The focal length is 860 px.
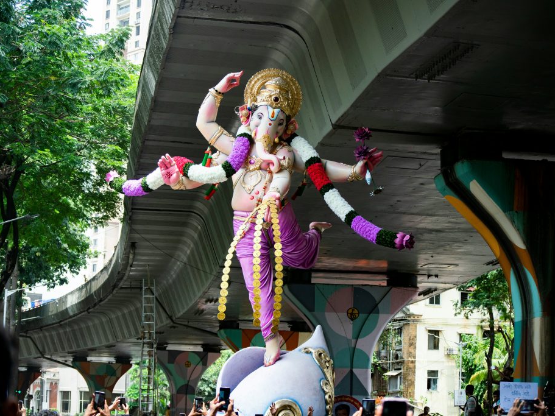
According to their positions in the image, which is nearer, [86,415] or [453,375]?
[86,415]

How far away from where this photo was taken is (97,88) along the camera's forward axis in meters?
25.6

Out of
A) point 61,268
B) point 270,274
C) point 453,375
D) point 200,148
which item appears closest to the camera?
point 270,274

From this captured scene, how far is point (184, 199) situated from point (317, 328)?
947 centimetres

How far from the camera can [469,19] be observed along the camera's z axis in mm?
7761

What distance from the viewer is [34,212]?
2852 centimetres

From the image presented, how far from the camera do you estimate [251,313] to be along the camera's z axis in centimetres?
3097

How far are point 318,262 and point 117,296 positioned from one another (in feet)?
50.5

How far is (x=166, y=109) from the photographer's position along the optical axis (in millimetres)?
13255

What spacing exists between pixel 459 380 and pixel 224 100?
47.9m

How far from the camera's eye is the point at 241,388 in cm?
957

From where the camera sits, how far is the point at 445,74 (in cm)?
914

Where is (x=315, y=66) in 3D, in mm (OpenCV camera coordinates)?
(490, -1833, 11181)

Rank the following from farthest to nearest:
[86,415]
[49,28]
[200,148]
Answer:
[49,28], [200,148], [86,415]

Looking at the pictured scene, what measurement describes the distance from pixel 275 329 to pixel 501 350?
1727 inches

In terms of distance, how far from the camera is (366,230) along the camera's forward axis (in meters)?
8.19

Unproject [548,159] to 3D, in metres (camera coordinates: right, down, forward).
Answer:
(3.81, -0.68, 12.12)

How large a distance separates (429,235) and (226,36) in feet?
27.8

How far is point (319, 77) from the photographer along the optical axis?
36.4 ft

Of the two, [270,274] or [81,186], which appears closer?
[270,274]

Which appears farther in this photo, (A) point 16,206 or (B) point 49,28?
(A) point 16,206

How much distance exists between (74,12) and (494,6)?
21.1 metres

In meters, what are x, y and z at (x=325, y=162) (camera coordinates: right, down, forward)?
(0.51, -0.48, 9.15)
